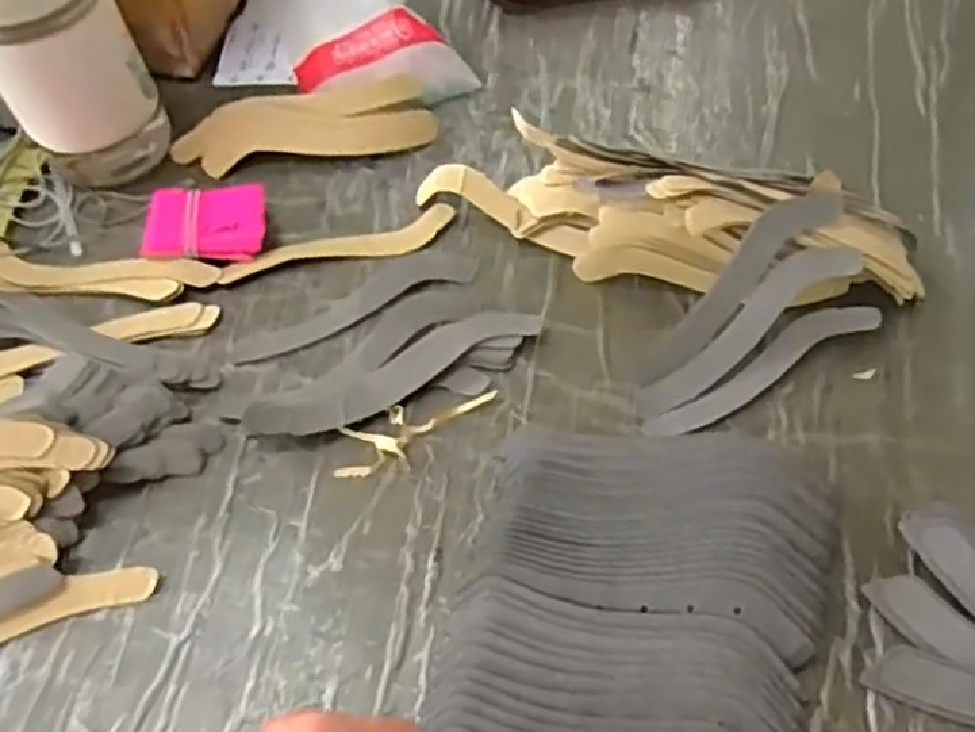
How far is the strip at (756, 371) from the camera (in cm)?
49.4
